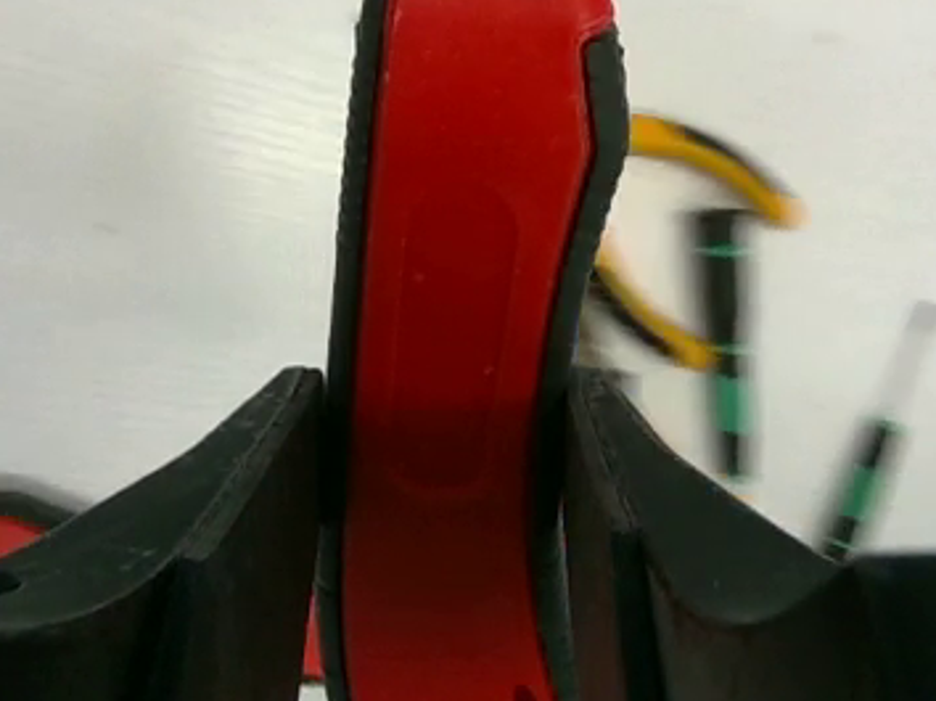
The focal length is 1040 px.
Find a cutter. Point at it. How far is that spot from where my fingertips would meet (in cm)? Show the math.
Where the fingertips would meet: at (439, 389), depth ~ 14.9 cm
Cutter: at (474, 157), depth ~ 12.1 cm
Ahead = object depth - fingertip depth = 12.1 - 14.9 = -2.8 cm
Right of the fingertips ~ 0.5 cm
Down from the fingertips ~ -3.0 cm
Distance = sqrt(ahead**2 + right**2 + down**2) = sqrt((-2.8)**2 + 0.5**2 + (-3.0)**2) = 4.1 cm
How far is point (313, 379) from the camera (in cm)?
13.9
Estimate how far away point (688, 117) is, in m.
0.36
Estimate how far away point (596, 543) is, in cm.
9.9
